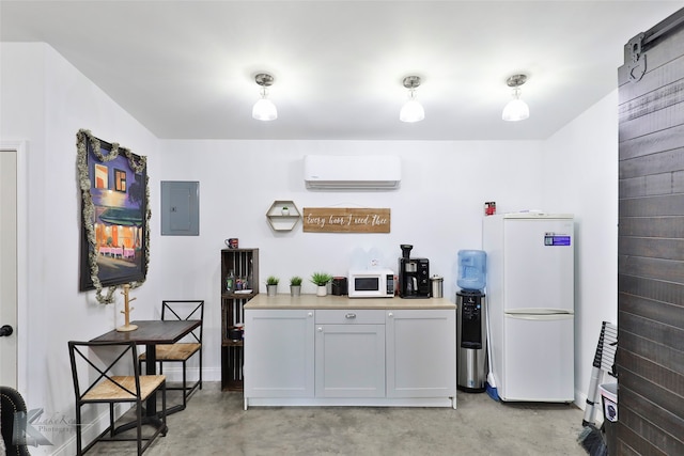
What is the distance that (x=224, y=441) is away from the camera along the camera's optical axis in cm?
258

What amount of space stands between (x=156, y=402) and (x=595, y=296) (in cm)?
385

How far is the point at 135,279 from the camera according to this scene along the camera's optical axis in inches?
120

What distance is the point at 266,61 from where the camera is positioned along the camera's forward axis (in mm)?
2154

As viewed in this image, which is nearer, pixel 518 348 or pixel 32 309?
pixel 32 309

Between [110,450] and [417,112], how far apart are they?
315cm

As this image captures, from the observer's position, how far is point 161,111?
2949mm

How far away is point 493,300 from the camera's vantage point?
3.30 metres

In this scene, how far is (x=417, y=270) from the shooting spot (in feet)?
11.1

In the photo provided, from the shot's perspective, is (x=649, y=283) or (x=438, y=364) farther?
(x=438, y=364)

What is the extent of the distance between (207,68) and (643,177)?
7.93 feet

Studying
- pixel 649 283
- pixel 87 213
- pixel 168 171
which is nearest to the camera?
pixel 649 283

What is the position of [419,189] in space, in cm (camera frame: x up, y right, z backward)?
(41, 82, -371)

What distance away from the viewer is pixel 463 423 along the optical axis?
2826 mm

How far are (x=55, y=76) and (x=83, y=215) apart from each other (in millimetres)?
865

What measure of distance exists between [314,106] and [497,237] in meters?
2.02

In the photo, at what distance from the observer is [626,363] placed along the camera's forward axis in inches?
62.5

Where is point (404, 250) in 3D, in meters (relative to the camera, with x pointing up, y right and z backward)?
(-0.22, 0.62, -3.46)

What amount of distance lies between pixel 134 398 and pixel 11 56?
2.19 meters

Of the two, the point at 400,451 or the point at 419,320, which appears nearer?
the point at 400,451

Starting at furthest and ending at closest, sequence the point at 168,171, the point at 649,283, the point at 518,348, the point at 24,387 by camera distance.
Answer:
1. the point at 168,171
2. the point at 518,348
3. the point at 24,387
4. the point at 649,283

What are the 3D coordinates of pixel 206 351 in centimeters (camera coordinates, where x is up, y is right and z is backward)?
(-129, -141, -363)

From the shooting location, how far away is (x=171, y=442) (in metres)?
2.56
